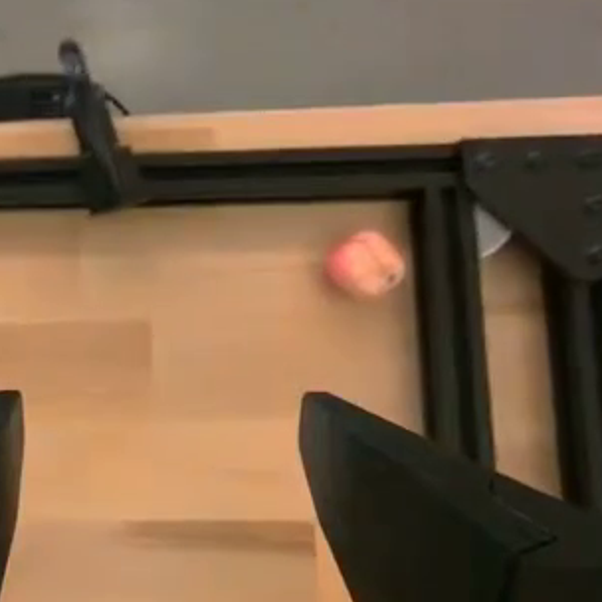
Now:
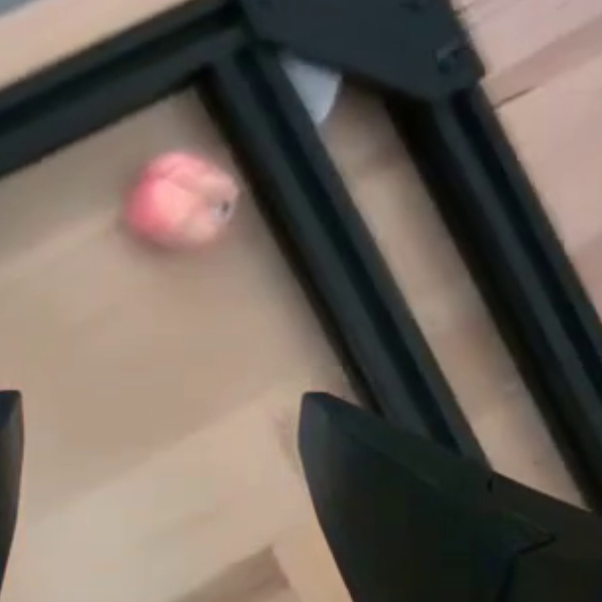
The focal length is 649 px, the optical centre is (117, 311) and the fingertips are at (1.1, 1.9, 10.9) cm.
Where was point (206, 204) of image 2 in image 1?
[380, 271]
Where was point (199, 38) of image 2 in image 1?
[424, 170]
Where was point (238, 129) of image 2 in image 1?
[424, 239]
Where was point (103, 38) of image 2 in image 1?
[362, 147]
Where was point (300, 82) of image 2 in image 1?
[481, 225]
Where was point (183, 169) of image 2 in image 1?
[374, 242]
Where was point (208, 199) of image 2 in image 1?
[383, 268]
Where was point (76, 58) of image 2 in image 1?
[338, 151]
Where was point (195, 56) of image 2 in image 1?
[415, 180]
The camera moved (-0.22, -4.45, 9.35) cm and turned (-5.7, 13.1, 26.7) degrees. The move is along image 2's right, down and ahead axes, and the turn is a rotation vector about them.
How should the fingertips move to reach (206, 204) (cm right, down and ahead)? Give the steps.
Match in image 1: (380, 271)
Lens distortion: small
Without the rotation = (380, 271) rotated by (5.7, -13.1, -26.7) degrees = (170, 135)
Shift in y = 135 - 204 = -69 px
Pixels from centre = 135 - 311 = -176 px
Depth = (focal length × move down - pixels from centre × move ahead) / shift = (649 × (-4.45) - (-176) × 9.35) / (-69) = (-2888.05 - (-1645.6)) / (-69) = -1242.45 / (-69) = 18.0 cm
Right of the camera = (x - centre x) × depth / focal length = (206 - 117) × 18.0 / 649 = 2.5 cm
Down from the camera = (y - centre y) × depth / focal length = (204 - 311) × 18.0 / 649 = -3.0 cm
From the fingertips = (right, down, depth) - fingertips = (2.5, -3.0, 18.0) - (1.1, 1.9, 10.9) = (1.4, -4.9, 7.1) cm
If I closed now, would that point be between the fingertips? no
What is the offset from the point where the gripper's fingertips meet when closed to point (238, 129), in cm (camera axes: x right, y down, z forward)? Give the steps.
Match in image 1: (424, 239)
Lens distortion: small
Without the rotation = (424, 239) rotated by (5.7, -13.1, -26.7) degrees = (193, 89)
Shift in x = 193 - 238 = -45 px
Pixels from centre = 193 - 117 = 76 px
Depth = (focal length × move right - pixels from centre × move ahead) / shift = (649 × (-0.22) - 76 × 9.35) / (-45) = (-142.78 - 710.6) / (-45) = -853.38 / (-45) = 19.0 cm
Right of the camera = (x - centre x) × depth / focal length = (238 - 117) × 19.0 / 649 = 3.5 cm
Down from the camera = (y - centre y) × depth / focal length = (129 - 311) × 19.0 / 649 = -5.3 cm
From the fingertips = (right, down, depth) - fingertips = (3.5, -5.3, 19.0) - (1.1, 1.9, 10.9) = (2.4, -7.2, 8.1) cm
If I closed now, would that point be between the fingertips? no
